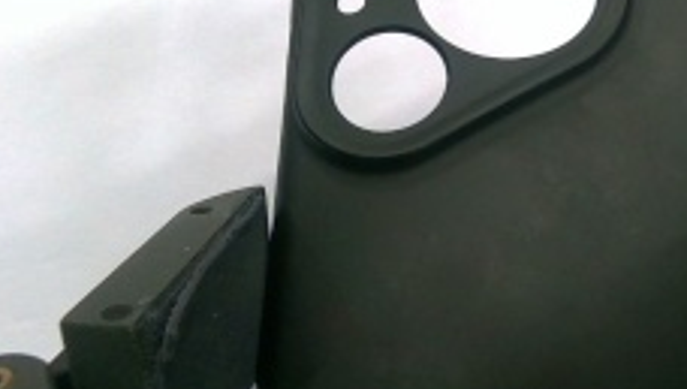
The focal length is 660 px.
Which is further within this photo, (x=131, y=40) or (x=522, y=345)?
(x=131, y=40)

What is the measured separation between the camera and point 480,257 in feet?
0.265

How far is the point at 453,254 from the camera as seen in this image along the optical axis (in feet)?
0.267

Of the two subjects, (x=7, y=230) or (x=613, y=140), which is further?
(x=7, y=230)

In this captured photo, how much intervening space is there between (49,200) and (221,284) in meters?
0.110

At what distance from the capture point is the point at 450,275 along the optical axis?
0.081 metres

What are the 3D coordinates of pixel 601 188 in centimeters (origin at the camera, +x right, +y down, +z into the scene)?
(3.4, -0.1, 8.1)

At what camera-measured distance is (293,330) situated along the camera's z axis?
8.3 centimetres

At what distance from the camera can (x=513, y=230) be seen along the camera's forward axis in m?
0.081

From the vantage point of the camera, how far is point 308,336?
82 mm

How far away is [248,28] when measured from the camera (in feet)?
0.655

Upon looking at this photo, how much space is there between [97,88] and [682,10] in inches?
5.80

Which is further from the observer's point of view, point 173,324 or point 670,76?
point 670,76

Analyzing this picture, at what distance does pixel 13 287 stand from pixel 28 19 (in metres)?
0.075

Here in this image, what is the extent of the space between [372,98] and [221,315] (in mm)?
127

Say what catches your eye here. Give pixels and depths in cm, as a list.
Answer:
- phone case [519, 248]: 8.0 cm

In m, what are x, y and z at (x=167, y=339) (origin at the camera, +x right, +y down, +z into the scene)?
(-0.016, 0.014, 0.065)

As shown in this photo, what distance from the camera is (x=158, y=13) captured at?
0.650 feet
